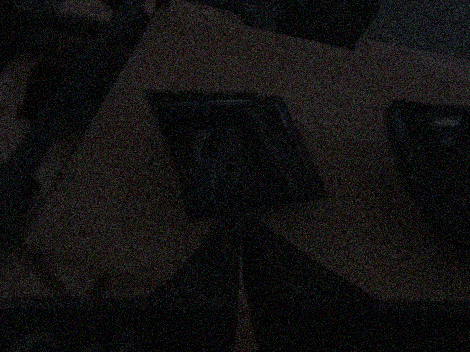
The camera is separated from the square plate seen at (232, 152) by 16.0 cm.
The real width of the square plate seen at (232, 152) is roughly 6.4 cm.
